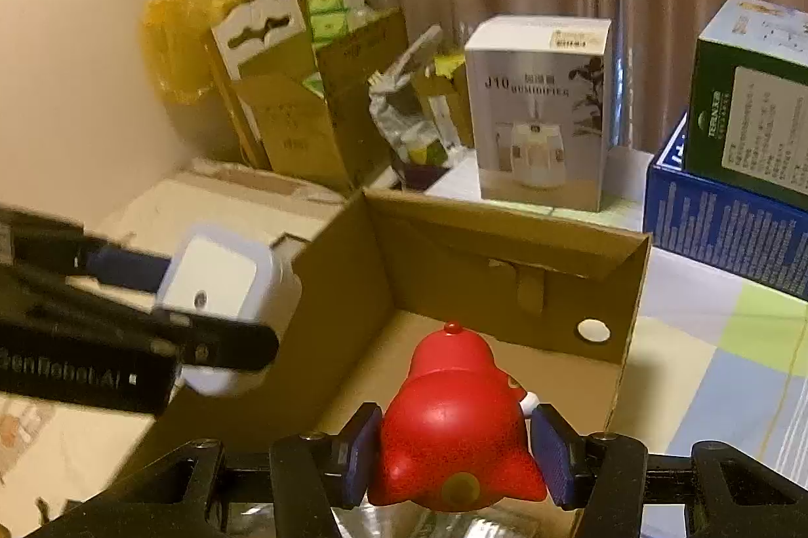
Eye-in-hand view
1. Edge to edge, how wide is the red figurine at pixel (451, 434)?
3.8 cm.
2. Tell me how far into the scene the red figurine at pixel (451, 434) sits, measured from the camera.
11.7 cm.
